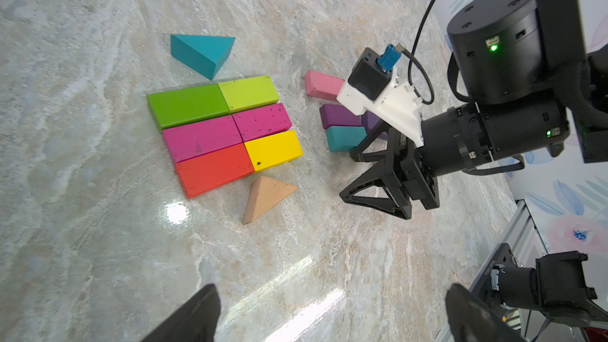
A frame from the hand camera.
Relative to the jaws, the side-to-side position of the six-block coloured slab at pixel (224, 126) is 11 centimetres left.
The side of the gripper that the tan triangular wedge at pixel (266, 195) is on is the left.
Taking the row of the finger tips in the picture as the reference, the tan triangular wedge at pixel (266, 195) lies above it.
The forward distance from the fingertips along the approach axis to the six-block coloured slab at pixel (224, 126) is 16 centimetres.
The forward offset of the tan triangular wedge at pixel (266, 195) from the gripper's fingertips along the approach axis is 12 centimetres.
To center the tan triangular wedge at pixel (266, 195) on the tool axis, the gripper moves 6 centimetres left and 4 centimetres down.
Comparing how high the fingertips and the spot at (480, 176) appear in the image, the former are lower.
